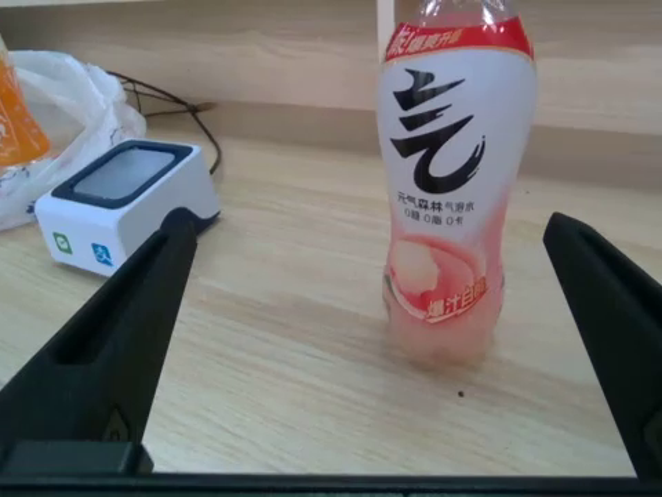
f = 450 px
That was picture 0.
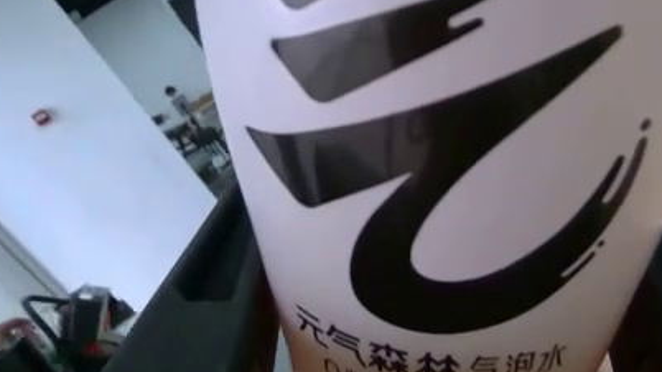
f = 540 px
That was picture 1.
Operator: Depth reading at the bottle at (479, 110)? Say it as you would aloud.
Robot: Five centimetres
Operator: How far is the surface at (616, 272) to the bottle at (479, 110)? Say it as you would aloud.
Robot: Three centimetres
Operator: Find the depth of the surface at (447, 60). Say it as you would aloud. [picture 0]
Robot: Sixteen centimetres
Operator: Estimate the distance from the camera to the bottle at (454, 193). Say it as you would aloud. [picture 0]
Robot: Nineteen centimetres
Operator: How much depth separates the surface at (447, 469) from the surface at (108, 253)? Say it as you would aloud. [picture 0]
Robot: Twelve centimetres
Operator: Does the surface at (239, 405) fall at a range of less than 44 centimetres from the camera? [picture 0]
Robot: Yes
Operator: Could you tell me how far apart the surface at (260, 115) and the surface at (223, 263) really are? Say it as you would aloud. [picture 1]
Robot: Four centimetres
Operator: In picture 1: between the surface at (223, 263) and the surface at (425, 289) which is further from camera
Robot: The surface at (223, 263)
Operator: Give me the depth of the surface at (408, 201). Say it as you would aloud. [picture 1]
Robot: Six centimetres
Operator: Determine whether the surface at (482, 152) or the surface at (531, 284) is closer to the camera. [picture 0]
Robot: The surface at (482, 152)
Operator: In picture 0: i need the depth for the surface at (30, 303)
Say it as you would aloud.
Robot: Thirty-six centimetres
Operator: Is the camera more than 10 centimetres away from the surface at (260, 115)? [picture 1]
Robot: No
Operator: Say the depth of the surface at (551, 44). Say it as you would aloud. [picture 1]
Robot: Five centimetres
